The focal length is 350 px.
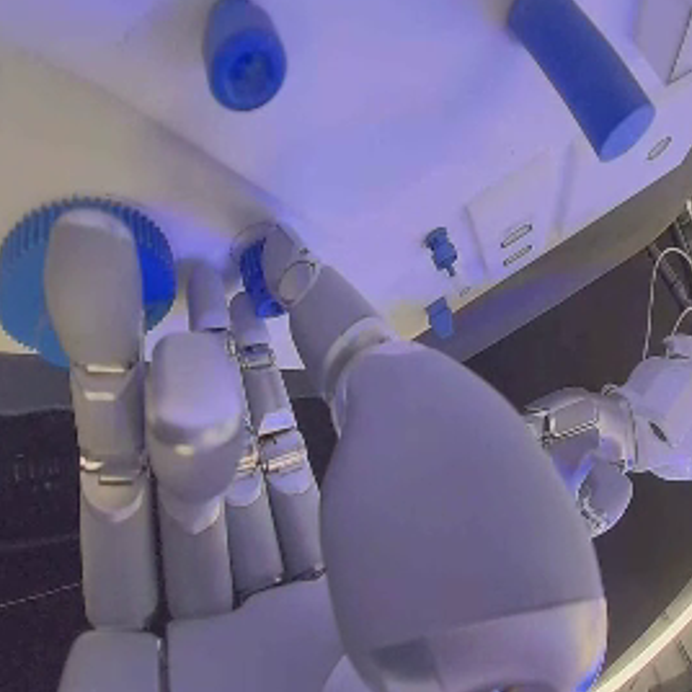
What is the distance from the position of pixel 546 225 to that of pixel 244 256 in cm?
20.9

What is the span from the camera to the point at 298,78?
6.8cm

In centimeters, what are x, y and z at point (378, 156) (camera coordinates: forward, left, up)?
(10.1, -1.0, 4.7)

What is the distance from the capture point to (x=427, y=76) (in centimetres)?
8.0

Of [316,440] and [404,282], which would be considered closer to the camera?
[404,282]

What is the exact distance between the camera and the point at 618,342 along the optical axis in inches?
24.70

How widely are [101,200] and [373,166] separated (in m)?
0.081

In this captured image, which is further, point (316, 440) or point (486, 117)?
point (316, 440)

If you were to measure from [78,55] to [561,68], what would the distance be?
0.317 ft

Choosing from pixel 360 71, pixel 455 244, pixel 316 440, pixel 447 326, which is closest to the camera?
pixel 360 71

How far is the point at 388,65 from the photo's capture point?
74 mm

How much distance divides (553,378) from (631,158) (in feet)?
1.906

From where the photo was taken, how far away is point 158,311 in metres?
0.115

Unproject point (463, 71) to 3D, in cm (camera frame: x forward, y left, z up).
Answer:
(8.1, -3.2, 6.0)

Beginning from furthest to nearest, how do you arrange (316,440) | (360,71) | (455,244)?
(316,440) > (455,244) > (360,71)

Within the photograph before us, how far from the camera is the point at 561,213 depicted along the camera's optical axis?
0.687 feet

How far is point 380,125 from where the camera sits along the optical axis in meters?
0.091

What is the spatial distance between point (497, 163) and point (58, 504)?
746 millimetres

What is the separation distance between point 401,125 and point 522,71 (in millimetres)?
44

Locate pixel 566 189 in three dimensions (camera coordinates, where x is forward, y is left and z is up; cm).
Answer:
(18.3, -13.6, 7.9)

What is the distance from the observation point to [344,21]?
60 millimetres

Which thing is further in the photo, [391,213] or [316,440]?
[316,440]

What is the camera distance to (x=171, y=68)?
0.054m
